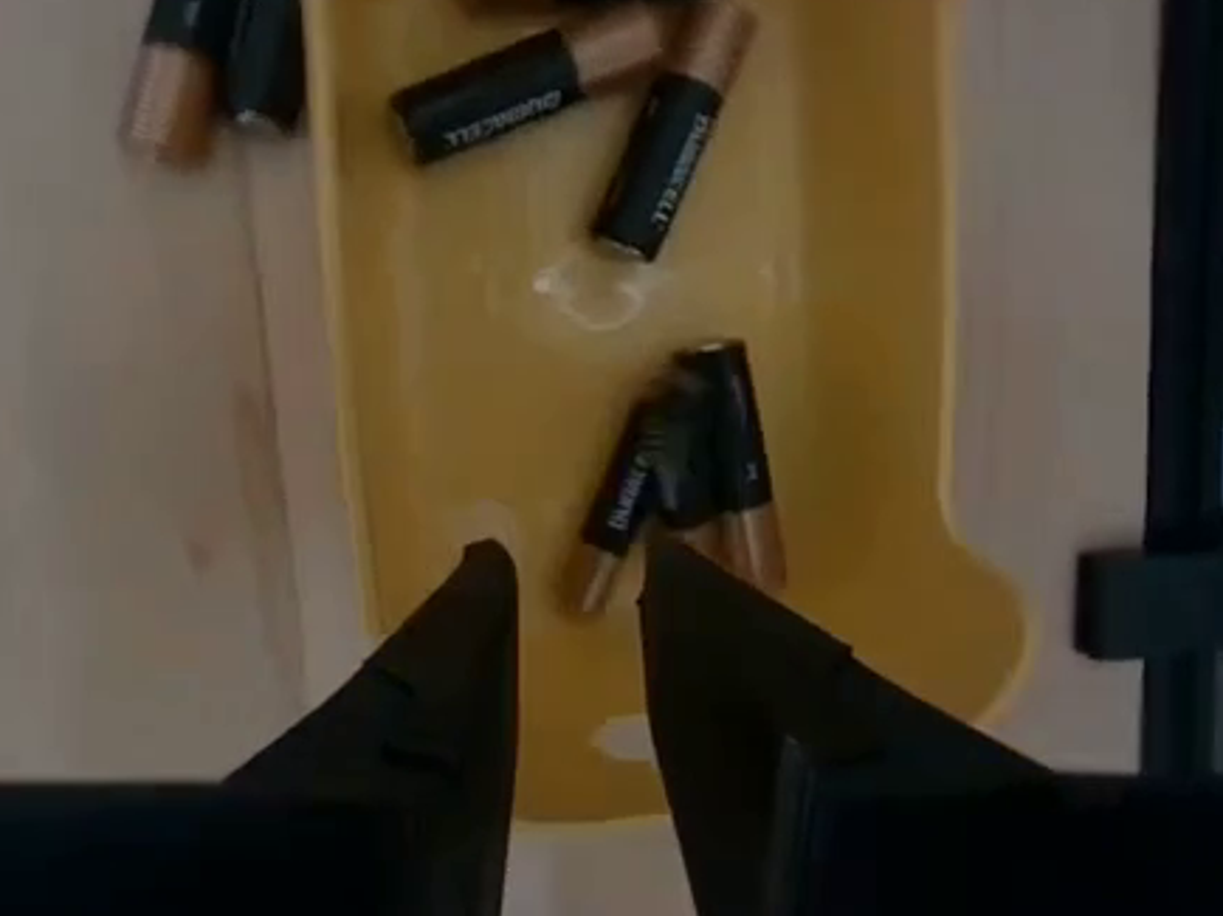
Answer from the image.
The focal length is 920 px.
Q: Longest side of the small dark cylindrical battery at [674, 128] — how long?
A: 2.0 inches
